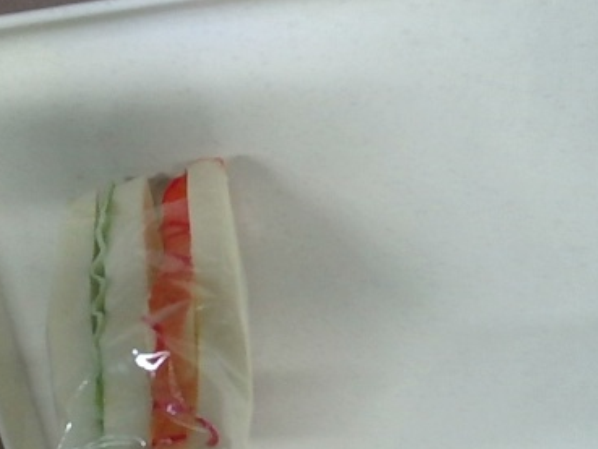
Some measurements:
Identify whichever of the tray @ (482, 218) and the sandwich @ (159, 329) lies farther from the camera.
I think the tray.

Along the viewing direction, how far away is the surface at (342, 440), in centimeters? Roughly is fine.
I'd estimate 23 centimeters.

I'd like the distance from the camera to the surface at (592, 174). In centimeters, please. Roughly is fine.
It's roughly 20 centimeters from the lens.

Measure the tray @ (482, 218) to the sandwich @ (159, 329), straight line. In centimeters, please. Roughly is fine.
Close to 11 centimeters.

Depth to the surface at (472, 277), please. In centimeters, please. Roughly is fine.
It's 21 centimeters away.

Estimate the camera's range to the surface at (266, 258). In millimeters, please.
Close to 205 millimeters.

